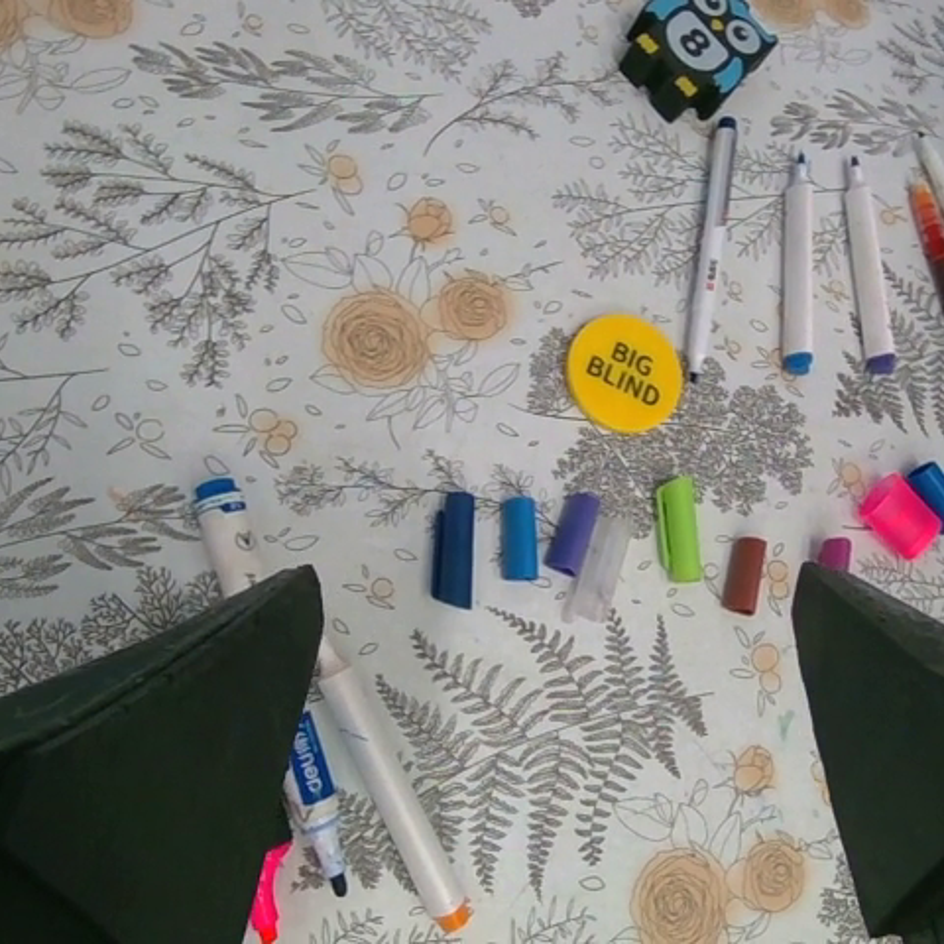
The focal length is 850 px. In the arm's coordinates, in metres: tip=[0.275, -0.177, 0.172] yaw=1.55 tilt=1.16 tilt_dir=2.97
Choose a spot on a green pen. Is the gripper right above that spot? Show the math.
Green pen: at (675, 496)
Spot straight below the gripper: (399, 647)
Error right in the image: about 0.104 m
Error up in the image: about 0.061 m
Image right, in the arm's axes = (cos(yaw), sin(yaw)) = (cos(1.55), sin(1.55)) = (0.021, 1.000)
Image up, in the arm's axes = (-sin(yaw), cos(yaw)) = (-1.000, 0.021)
Move = error right * image right + error up * image up = 0.104 * (0.021, 1.000) + 0.061 * (-1.000, 0.021) = (-0.059, 0.105) m
New position = tip + move = (0.275, -0.177) + (-0.059, 0.105) = (0.216, -0.072) m
Length of the move = sqrt((-0.059)^2 + 0.105^2) = 0.120 m
Lined up (within 0.02 m)? 0.120 >= 0.02, so no
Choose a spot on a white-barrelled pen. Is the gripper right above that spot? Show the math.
White-barrelled pen: at (860, 205)
Spot straight below the gripper: (399, 647)
Error right in the image: about 0.204 m
Error up in the image: about 0.212 m
Image right, in the arm's axes = (cos(yaw), sin(yaw)) = (cos(1.55), sin(1.55)) = (0.021, 1.000)
Image up, in the arm's axes = (-sin(yaw), cos(yaw)) = (-1.000, 0.021)
Move = error right * image right + error up * image up = 0.204 * (0.021, 1.000) + 0.212 * (-1.000, 0.021) = (-0.208, 0.208) m
New position = tip + move = (0.275, -0.177) + (-0.208, 0.208) = (0.067, 0.031) m
Length of the move = sqrt((-0.208)^2 + 0.208^2) = 0.294 m
Lined up (within 0.02 m)? 0.294 >= 0.02, so no
